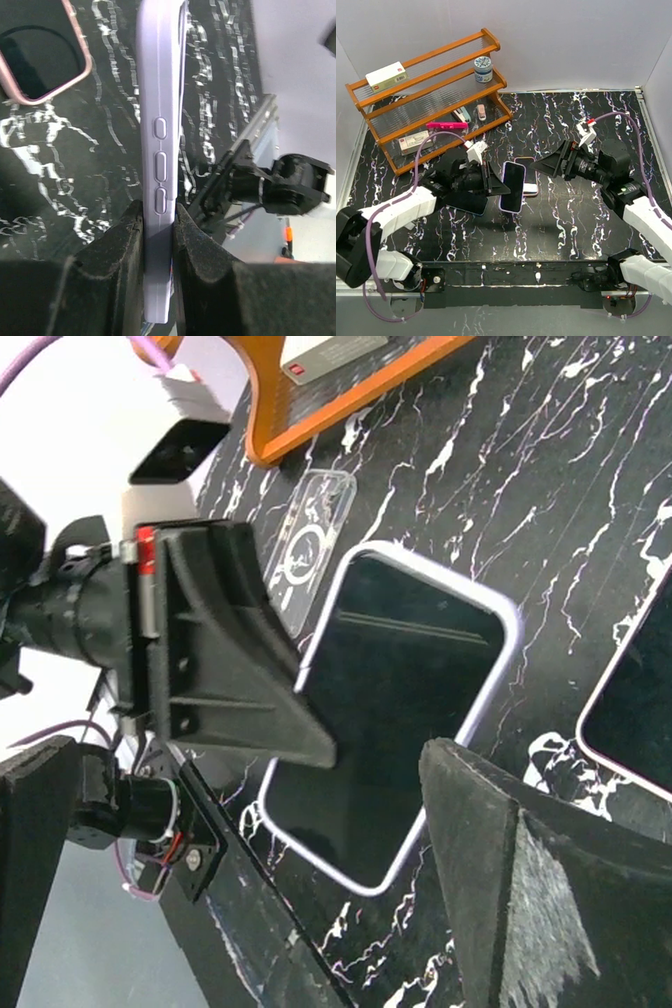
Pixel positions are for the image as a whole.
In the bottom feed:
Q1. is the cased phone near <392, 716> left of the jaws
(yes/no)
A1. no

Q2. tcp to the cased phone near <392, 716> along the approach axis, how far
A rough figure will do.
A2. 62 mm

